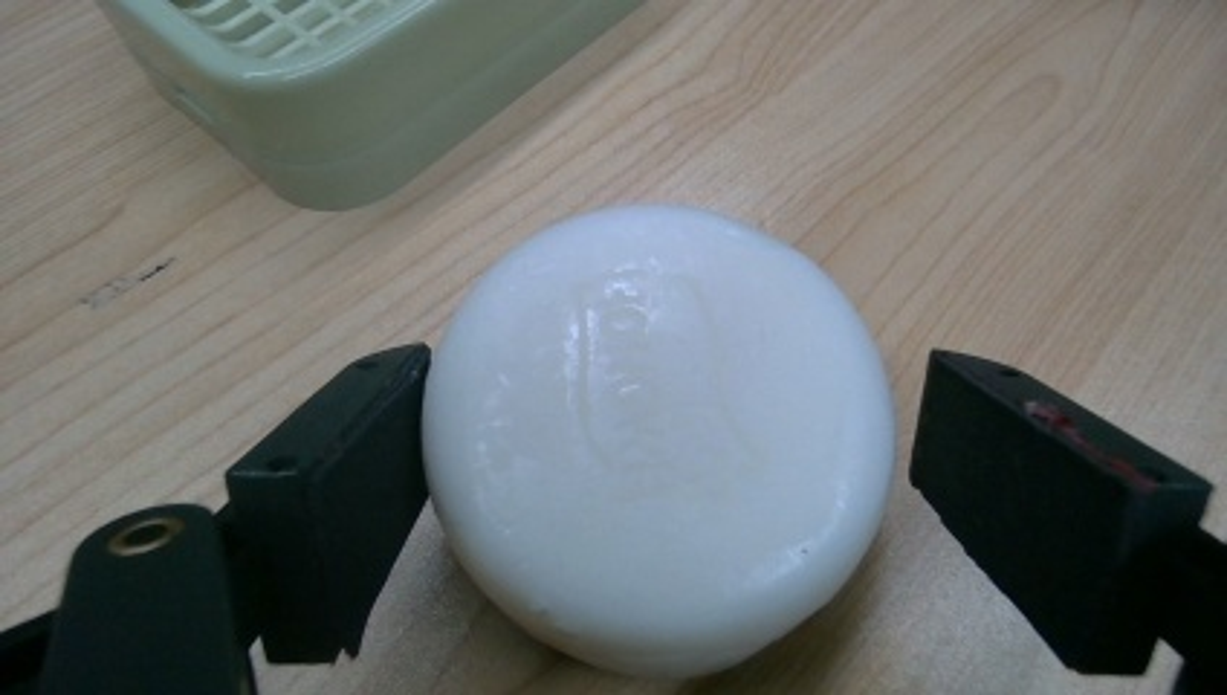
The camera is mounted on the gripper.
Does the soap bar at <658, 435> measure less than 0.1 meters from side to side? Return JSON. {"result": true}
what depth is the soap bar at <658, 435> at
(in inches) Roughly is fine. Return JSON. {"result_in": 3}
